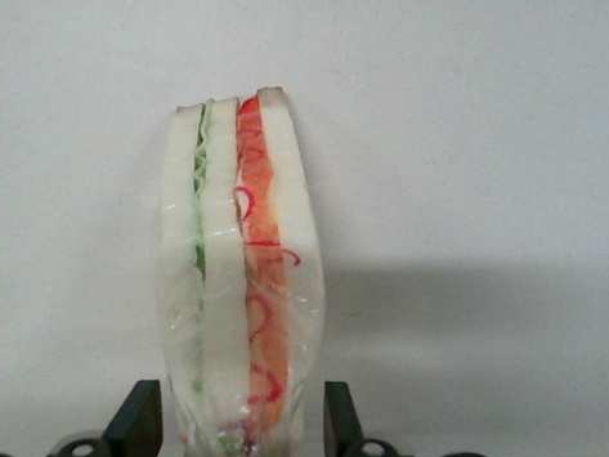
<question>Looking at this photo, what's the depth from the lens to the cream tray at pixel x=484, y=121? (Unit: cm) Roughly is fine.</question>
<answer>Approx. 22cm</answer>
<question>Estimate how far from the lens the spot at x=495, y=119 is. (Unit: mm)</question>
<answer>Approx. 222mm</answer>
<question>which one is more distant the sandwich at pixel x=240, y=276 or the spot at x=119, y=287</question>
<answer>The spot at x=119, y=287</answer>
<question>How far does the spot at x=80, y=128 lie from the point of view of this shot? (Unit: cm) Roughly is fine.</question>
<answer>Approx. 21cm</answer>
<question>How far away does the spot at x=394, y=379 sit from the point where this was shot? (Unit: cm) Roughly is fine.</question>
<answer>Approx. 23cm</answer>
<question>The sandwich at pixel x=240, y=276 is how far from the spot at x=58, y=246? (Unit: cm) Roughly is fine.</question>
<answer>Approx. 11cm</answer>
